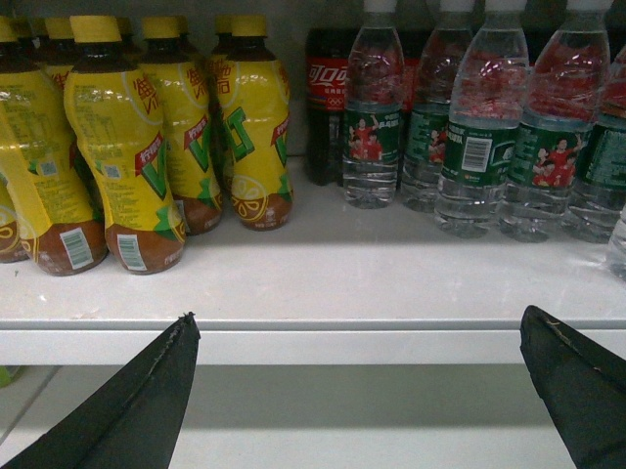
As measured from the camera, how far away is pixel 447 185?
399mm

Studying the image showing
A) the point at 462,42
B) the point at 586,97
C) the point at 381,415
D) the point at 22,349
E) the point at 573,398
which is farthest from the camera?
the point at 381,415

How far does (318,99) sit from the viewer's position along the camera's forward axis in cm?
47.1

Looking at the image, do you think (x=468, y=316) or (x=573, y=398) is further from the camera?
(x=468, y=316)

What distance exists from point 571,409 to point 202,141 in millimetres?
365

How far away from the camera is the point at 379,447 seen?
48.0 cm

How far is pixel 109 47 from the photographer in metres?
0.278

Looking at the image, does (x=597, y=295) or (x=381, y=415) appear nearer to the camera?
(x=597, y=295)

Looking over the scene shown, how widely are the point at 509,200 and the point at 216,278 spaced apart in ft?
0.979

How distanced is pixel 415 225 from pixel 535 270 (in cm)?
12.9

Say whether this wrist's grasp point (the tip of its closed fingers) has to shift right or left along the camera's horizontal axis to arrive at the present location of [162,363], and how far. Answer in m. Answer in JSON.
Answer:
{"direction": "left", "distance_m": 0.041}

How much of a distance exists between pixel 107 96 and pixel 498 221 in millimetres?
377

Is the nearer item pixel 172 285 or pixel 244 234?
pixel 172 285

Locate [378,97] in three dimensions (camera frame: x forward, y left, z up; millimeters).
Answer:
(407, -59, 152)

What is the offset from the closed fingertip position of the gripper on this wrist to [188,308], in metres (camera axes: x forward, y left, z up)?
(0.217, 0.116, -0.030)

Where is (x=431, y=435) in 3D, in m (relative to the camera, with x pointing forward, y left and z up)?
(0.493, -0.140, -0.244)

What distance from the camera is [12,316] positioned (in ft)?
1.009

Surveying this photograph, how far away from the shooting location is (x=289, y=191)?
421 mm

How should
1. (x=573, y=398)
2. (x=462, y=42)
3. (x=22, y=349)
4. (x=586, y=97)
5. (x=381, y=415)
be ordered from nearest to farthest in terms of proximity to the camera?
1. (x=573, y=398)
2. (x=22, y=349)
3. (x=586, y=97)
4. (x=462, y=42)
5. (x=381, y=415)

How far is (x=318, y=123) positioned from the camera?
48.7 centimetres

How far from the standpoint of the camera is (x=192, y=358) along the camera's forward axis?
97 millimetres

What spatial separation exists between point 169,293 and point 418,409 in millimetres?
369

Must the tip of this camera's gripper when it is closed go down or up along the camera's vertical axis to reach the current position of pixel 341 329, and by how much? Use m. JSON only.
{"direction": "down", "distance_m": 0.046}

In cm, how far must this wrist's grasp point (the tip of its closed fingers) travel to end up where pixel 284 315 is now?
22.0

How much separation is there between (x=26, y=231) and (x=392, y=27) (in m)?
0.387

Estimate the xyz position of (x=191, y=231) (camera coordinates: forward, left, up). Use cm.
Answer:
(41.0, 13.5, 1.3)

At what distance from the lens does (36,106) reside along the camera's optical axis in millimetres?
288
